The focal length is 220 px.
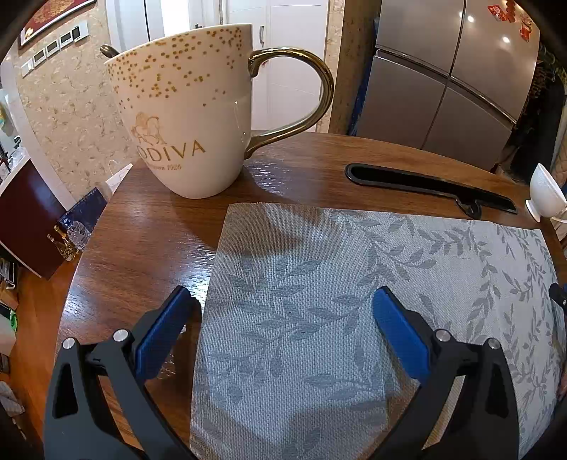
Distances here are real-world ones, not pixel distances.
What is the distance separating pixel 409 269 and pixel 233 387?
0.121 meters

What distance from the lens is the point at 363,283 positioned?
115 mm

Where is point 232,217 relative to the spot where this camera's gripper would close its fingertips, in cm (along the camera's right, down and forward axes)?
(-3.2, -4.4, 1.1)

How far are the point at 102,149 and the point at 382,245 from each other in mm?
1532

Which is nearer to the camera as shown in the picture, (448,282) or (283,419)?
(283,419)

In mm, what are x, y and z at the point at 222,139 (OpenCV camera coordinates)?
(-33, -52, 111)

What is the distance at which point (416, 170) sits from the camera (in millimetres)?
178

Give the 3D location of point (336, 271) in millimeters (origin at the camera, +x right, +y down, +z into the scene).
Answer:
(31, 22, 119)

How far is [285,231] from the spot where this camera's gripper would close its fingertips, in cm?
3.5

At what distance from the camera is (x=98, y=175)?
101.5 cm

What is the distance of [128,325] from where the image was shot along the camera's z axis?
97 mm

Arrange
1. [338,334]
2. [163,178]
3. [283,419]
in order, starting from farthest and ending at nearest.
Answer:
1. [163,178]
2. [338,334]
3. [283,419]

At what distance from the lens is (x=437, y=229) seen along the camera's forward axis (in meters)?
0.137

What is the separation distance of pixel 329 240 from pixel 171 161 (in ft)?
0.345

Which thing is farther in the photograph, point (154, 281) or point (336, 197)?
point (336, 197)

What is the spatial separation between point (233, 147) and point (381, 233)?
0.109 metres

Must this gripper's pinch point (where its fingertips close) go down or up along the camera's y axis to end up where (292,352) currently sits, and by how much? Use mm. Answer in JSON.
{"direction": "down", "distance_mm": 24}

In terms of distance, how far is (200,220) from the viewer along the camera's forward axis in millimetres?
140

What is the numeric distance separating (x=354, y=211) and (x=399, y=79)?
0.910m

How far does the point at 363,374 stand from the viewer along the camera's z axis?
8.6 cm

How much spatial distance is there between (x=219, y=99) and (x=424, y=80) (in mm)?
941

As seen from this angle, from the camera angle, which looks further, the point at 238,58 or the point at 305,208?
the point at 305,208

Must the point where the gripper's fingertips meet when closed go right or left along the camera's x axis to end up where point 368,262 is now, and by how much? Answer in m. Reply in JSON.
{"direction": "right", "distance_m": 0.052}

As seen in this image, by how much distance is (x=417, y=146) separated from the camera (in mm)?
795

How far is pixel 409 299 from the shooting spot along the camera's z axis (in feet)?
0.353

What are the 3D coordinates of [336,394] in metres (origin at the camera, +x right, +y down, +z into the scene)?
(0.026, 0.078, 0.081)

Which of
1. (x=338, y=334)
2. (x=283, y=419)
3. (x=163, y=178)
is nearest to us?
(x=283, y=419)
